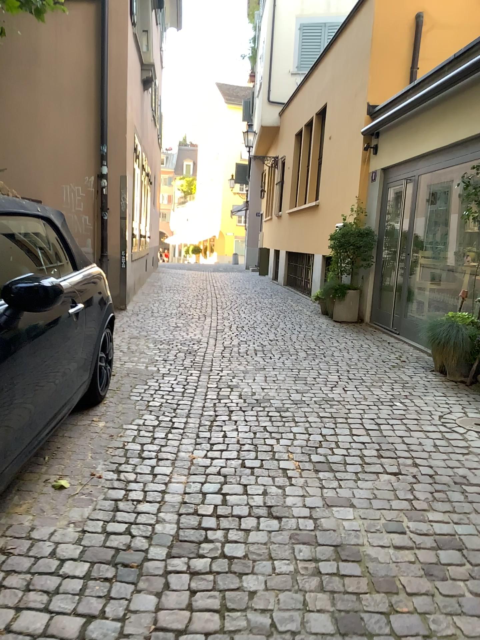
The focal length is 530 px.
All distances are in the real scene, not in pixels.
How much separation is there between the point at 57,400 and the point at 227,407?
158 cm

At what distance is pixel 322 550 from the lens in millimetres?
2205

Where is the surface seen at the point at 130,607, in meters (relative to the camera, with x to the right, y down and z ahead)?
(-0.38, 1.02, 1.85)

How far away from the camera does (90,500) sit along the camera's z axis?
2535mm

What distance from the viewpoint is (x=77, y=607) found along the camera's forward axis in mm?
1828

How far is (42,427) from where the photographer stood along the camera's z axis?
2.54 metres

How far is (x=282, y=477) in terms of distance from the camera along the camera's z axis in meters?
2.87

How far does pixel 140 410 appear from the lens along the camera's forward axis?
3873 millimetres

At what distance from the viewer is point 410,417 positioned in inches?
150

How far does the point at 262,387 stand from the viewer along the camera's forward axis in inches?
179

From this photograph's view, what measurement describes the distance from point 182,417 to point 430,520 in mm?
1853

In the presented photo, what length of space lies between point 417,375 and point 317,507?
2788 mm

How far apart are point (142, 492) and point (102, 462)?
41 centimetres

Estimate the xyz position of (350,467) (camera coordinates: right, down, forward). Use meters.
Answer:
(0.63, 0.87, 3.00)

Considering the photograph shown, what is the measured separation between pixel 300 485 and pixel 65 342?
56.1 inches

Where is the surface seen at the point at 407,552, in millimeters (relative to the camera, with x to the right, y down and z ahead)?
(699, 993, 2201)

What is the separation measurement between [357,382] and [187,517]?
2644mm

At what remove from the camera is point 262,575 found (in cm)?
203
